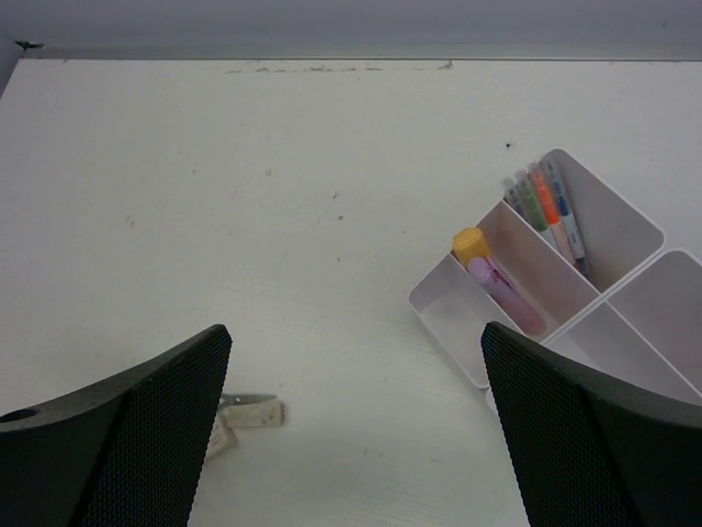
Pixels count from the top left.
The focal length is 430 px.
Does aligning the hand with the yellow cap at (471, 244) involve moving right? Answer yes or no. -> yes
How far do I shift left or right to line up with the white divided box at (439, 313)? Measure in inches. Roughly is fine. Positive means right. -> 3
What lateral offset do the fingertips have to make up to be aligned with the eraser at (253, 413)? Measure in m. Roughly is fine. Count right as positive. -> -0.10
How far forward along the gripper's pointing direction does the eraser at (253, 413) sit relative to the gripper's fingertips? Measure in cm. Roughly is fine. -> 7
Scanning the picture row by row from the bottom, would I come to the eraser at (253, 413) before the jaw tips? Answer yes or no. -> yes
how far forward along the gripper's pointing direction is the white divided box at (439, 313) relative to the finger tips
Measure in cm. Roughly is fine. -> 15
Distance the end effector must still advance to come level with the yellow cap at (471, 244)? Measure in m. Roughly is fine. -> 0.13
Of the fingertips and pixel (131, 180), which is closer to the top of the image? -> pixel (131, 180)
